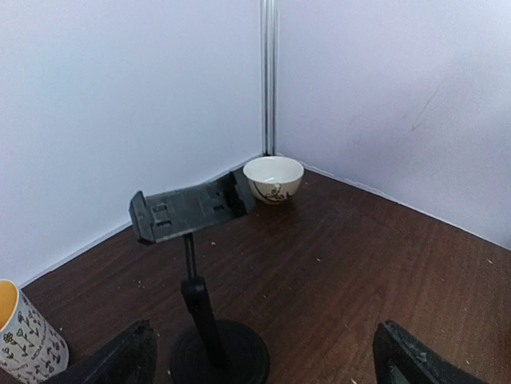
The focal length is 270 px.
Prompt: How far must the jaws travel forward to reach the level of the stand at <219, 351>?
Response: 8.7 cm

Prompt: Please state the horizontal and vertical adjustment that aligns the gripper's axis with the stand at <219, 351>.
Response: Left 4.4 cm / down 14.1 cm

